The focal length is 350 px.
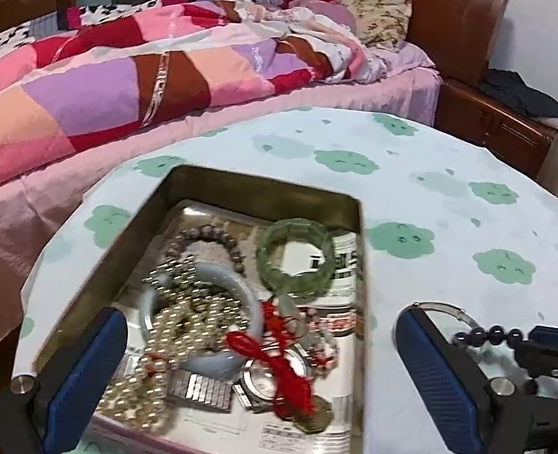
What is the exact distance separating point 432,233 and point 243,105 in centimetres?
68.0

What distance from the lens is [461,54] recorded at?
1.26 m

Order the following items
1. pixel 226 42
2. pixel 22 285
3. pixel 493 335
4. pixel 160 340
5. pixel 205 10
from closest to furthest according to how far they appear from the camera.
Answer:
pixel 160 340 → pixel 493 335 → pixel 22 285 → pixel 226 42 → pixel 205 10

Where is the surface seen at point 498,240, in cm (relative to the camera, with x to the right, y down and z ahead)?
(21.7, 1.6, 29.9)

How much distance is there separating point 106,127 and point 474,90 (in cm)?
139.2

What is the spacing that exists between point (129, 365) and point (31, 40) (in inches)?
65.26

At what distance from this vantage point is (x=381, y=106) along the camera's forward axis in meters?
1.10

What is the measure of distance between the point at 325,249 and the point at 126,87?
62.8 cm

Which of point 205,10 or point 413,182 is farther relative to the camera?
point 205,10

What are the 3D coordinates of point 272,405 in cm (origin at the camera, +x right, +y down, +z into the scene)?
(-0.2, 9.5, 17.1)

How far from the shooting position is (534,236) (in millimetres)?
305

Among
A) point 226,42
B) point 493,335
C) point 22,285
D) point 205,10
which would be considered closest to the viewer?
point 493,335

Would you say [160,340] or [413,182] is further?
[413,182]

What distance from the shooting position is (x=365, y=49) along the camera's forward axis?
1.11 m

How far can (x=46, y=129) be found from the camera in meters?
0.56

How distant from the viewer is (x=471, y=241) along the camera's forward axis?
0.970 feet

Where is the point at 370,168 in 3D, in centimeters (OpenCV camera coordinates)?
(9.9, -6.2, 37.0)

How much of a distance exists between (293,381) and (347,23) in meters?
1.49

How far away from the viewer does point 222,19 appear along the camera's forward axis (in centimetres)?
111.8

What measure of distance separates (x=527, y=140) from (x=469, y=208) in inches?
43.27

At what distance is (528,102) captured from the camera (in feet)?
3.67

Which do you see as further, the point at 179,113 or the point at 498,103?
the point at 498,103

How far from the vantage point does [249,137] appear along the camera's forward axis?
395mm
